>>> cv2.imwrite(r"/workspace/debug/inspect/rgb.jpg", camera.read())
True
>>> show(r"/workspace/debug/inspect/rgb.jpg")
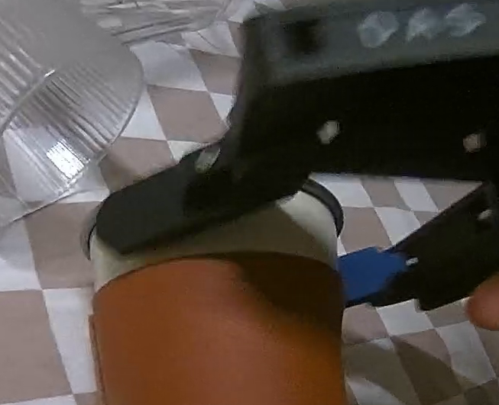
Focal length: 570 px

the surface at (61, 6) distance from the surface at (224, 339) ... 13.0 centimetres.
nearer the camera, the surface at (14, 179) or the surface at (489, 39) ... The surface at (489, 39).
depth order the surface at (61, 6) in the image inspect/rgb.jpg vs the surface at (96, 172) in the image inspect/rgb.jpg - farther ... The surface at (96, 172) in the image inspect/rgb.jpg.
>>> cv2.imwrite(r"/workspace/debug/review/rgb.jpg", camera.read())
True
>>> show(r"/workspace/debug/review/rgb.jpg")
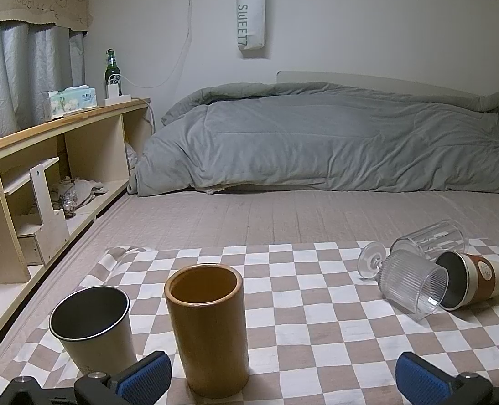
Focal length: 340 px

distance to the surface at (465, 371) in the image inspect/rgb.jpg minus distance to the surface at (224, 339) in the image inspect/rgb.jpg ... 15.9 centimetres.
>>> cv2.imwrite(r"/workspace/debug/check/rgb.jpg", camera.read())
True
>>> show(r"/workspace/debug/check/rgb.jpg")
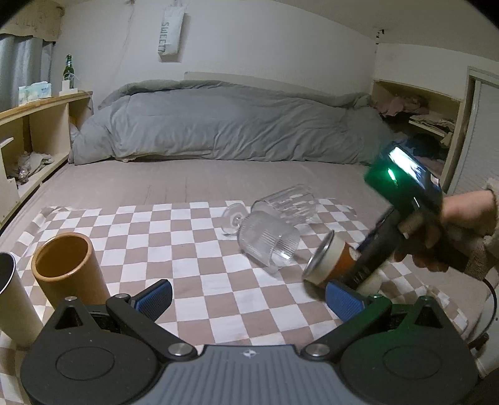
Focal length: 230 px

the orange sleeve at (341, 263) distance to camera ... 27.7 centimetres.
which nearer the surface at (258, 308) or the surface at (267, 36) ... The surface at (258, 308).
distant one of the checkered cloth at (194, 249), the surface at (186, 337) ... The checkered cloth at (194, 249).
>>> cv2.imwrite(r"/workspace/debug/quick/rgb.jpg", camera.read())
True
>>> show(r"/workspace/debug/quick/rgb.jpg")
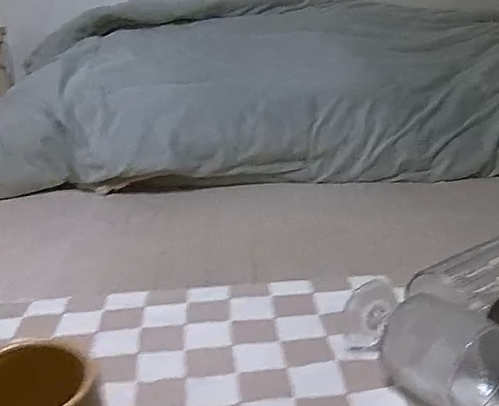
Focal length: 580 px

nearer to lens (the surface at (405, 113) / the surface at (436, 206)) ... The surface at (436, 206).
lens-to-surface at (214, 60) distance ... 116.7 centimetres.
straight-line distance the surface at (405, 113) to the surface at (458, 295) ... 77.2 centimetres.
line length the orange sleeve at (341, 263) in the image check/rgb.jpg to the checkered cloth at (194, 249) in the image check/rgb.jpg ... 22.8 centimetres.
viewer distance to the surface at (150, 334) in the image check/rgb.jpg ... 6.8 centimetres.
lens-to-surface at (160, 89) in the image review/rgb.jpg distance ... 142.8 centimetres.
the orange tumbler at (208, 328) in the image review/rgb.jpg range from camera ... 26.6 centimetres.
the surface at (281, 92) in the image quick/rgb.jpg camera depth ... 112.6 centimetres.
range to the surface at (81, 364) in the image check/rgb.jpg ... 4.3 centimetres.
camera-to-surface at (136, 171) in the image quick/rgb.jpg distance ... 105.4 centimetres.
